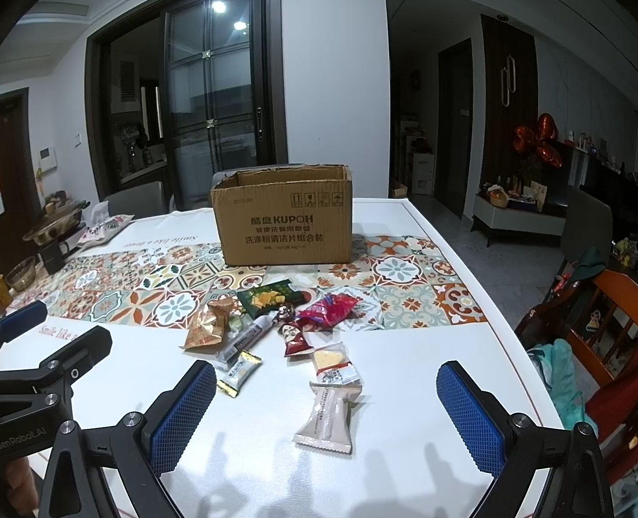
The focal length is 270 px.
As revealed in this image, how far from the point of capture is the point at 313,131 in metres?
1.438

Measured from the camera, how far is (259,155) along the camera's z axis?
159.1 cm

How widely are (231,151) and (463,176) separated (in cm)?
240.6

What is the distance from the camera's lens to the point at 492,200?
6.456 feet

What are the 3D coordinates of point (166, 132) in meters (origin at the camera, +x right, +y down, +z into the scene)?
(-1.054, -0.898, 1.507)

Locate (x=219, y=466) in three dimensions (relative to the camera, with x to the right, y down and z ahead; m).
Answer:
(-0.092, 0.184, 0.178)

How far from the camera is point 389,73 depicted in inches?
48.85

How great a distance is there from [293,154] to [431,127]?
8.766 feet

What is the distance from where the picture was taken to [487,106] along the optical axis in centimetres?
183.8

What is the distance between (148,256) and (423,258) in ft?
2.045

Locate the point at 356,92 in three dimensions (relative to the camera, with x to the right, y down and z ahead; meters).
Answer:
(0.201, -0.951, 1.315)

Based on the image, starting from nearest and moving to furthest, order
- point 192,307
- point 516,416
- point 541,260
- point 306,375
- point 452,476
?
point 516,416
point 452,476
point 306,375
point 192,307
point 541,260

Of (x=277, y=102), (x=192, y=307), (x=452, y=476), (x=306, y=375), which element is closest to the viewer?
(x=452, y=476)

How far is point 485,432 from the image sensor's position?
0.058 meters

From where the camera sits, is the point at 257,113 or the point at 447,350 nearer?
the point at 447,350

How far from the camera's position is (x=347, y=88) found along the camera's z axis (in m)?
1.303

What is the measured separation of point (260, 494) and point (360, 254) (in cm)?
42.9

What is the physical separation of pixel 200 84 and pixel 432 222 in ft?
8.031

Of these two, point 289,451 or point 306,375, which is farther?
point 306,375

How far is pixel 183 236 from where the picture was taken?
0.661m

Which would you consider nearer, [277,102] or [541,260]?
[277,102]

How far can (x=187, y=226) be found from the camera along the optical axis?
0.731 m

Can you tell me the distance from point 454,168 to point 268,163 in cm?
234.7
